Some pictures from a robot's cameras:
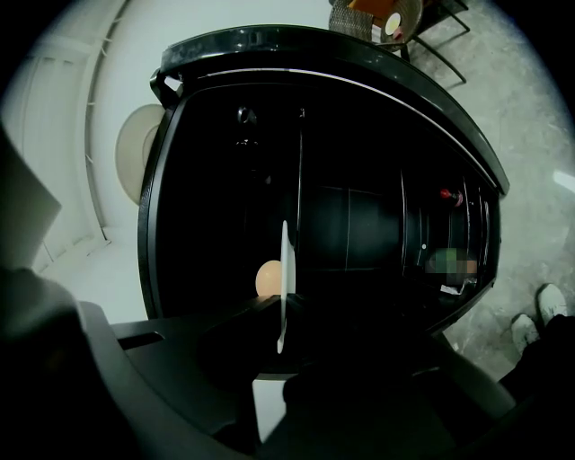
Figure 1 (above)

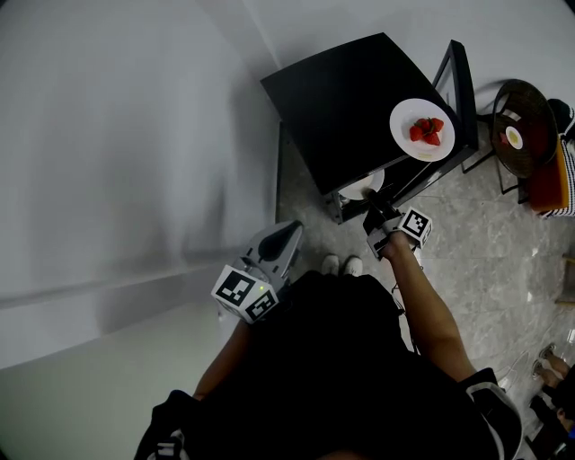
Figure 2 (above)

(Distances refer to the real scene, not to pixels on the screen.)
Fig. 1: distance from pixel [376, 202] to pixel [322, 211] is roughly 21.2 centimeters
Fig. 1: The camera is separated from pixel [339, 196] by 42.1 centimeters.
